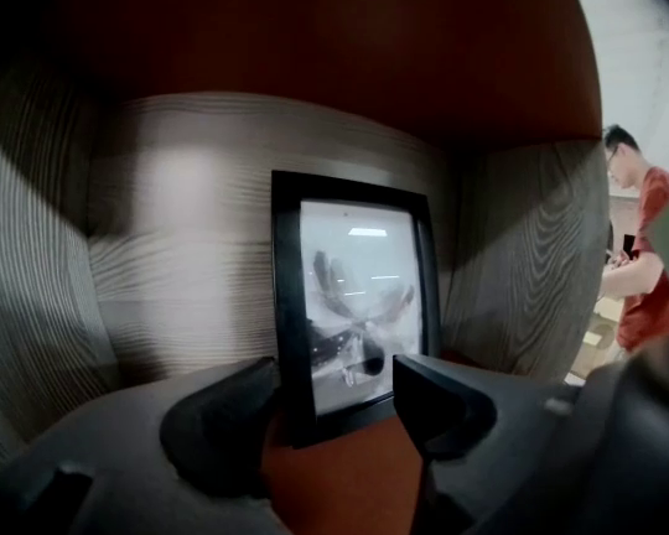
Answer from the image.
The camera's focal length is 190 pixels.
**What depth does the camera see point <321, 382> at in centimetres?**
9.2

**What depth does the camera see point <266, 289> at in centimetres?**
11.1

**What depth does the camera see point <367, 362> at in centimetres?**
10.4

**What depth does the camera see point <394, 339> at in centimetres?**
11.2

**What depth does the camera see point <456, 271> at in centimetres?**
16.9

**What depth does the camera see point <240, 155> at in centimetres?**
9.2

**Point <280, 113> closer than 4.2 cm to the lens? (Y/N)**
N

